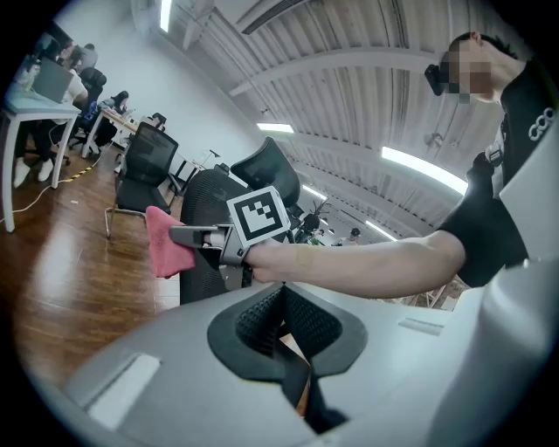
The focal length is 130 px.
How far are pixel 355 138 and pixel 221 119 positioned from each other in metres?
3.204

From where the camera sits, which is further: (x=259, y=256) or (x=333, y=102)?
(x=333, y=102)

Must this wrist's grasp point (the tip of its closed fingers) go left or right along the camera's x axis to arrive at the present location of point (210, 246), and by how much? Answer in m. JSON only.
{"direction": "left", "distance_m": 0.108}

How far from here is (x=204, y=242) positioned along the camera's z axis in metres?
0.176

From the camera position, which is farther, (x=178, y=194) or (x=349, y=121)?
(x=178, y=194)

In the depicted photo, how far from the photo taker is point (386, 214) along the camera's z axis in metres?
3.003

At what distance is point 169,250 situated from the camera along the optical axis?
16.6 cm

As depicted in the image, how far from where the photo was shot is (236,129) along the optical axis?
3.174 m

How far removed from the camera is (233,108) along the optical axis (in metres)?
2.811

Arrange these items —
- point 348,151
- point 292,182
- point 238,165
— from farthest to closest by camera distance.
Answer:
point 348,151 > point 292,182 > point 238,165

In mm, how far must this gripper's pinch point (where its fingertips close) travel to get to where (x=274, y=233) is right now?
70

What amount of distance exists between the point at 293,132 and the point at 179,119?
261.4 cm

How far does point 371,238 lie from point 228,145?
5.454m

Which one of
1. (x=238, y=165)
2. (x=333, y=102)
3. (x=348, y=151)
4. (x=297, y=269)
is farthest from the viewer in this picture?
(x=348, y=151)

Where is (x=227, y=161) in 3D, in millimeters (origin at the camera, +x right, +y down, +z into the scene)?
(-1528, -1658, 3493)

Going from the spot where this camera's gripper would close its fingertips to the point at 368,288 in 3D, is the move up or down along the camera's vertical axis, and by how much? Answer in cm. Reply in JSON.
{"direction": "down", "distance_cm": 4.3}

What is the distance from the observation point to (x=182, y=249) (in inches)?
7.05

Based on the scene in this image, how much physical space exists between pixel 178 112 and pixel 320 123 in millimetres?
3173

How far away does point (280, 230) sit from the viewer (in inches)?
6.69

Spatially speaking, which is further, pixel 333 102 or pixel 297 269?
pixel 333 102

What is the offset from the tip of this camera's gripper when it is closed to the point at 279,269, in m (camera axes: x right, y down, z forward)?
(-0.010, 0.013, 0.058)

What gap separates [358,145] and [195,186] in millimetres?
2969

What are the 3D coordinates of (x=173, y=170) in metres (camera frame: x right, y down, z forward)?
(-2.536, -1.155, 2.527)

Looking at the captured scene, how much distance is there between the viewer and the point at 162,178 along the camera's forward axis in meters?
1.085

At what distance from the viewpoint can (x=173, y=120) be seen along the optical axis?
2063mm

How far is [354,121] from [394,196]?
6.946ft

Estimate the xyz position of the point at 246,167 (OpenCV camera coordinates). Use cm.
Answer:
(-9.1, -14.1, 33.8)
